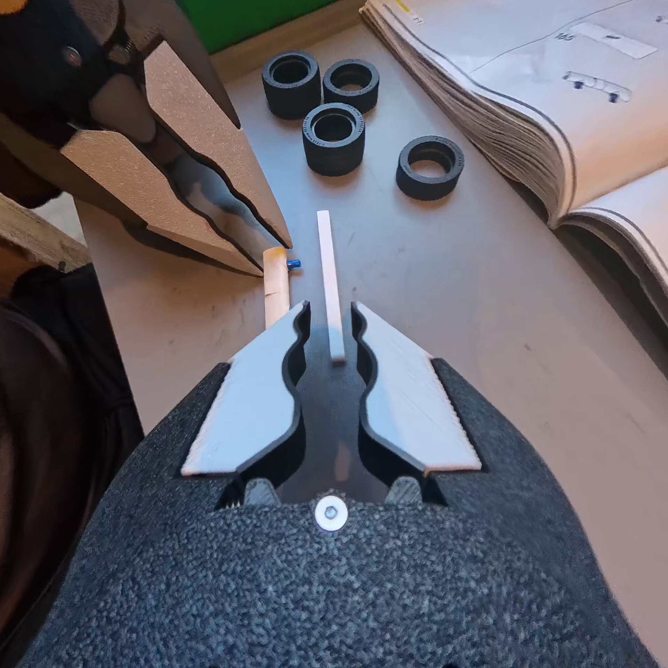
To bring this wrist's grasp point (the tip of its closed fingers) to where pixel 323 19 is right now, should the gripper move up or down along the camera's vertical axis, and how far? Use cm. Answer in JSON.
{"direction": "up", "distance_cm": 27.6}

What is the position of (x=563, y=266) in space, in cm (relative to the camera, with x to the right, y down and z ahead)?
(14.1, -4.1, 17.2)

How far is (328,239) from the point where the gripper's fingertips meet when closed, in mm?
55

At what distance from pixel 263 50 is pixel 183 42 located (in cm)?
17.7

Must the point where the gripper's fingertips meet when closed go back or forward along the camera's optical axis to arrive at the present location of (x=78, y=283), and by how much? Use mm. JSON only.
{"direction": "forward", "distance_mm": 162}

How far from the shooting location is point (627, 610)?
4.77 inches

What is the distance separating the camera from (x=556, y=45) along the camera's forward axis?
0.188 meters

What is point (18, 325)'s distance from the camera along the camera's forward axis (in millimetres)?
245

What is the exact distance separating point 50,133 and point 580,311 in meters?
0.278

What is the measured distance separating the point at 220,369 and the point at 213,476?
0.037m

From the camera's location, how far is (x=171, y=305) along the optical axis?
7.08 inches

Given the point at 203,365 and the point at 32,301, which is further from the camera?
the point at 32,301

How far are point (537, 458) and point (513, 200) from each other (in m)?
0.186

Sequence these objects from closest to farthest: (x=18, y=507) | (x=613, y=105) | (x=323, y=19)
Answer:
(x=613, y=105) < (x=18, y=507) < (x=323, y=19)

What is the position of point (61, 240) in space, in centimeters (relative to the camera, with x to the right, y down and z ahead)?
(-74.7, -25.5, 76.8)

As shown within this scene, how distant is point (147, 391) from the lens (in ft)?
0.535

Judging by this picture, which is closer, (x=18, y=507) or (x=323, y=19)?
(x=18, y=507)

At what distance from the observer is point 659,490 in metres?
0.134

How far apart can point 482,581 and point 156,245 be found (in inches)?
9.17

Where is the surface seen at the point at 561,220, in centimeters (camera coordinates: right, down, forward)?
(13.9, -7.0, 17.2)

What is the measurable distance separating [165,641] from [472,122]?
277mm

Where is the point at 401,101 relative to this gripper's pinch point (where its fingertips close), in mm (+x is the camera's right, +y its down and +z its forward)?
(54, -171, 69)

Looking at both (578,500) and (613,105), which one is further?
(613,105)

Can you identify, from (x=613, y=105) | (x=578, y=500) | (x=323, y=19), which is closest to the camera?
(x=578, y=500)

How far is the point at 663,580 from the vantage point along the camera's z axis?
0.123 m

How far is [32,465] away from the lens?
0.634 ft

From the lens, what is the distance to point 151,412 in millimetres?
159
